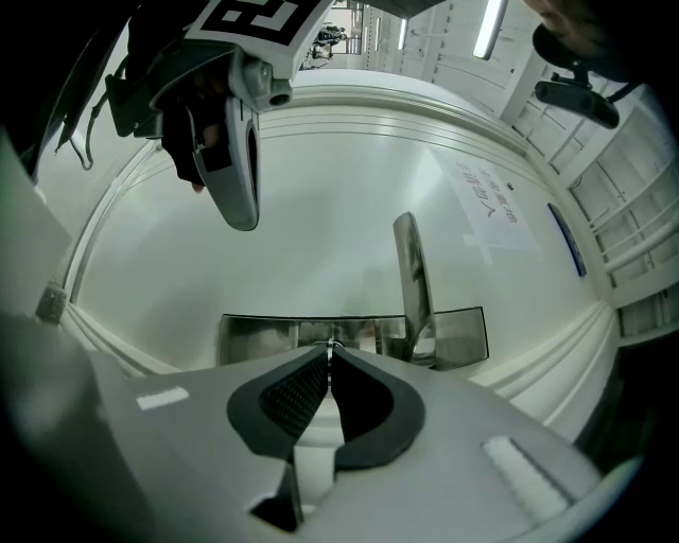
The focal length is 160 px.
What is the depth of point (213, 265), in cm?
19.4
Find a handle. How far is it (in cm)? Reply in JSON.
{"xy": [411, 277], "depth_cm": 12.5}
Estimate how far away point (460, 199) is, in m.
0.26
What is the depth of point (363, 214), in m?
0.23
